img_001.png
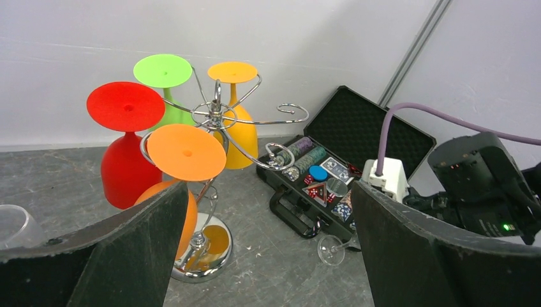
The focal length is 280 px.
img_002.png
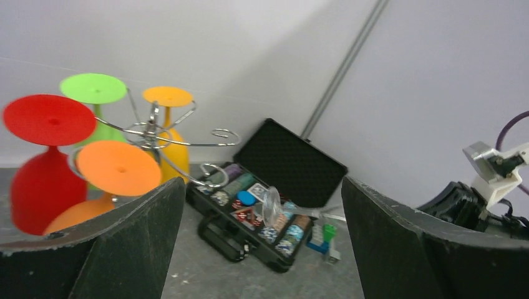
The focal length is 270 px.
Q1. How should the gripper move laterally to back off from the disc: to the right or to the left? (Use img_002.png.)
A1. right

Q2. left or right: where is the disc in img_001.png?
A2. left

